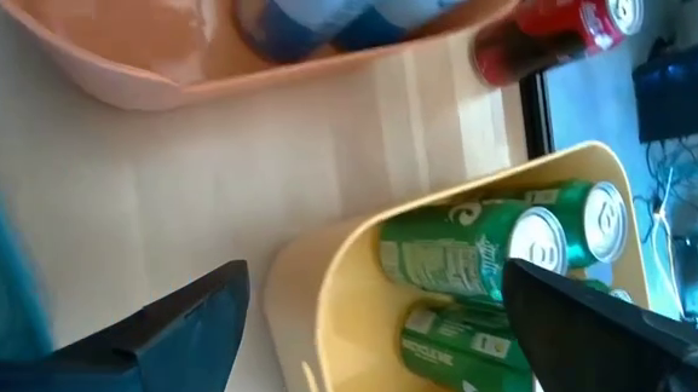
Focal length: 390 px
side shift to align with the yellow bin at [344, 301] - Left: 1 cm
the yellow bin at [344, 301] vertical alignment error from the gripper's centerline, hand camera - Down: 11 cm
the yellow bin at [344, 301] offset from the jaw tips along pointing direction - 16 cm
